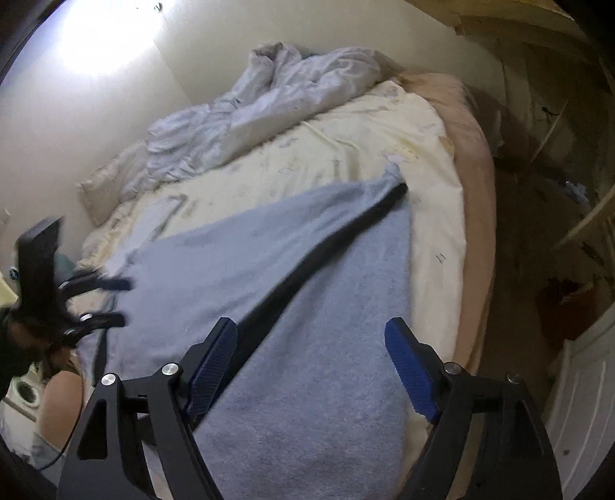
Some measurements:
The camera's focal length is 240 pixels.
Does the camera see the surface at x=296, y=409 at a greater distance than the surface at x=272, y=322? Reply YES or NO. NO
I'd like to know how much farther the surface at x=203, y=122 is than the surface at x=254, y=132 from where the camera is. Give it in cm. ~33.5cm
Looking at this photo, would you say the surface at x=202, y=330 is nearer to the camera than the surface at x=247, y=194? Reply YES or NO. YES
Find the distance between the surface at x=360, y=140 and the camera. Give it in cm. ~33.8cm
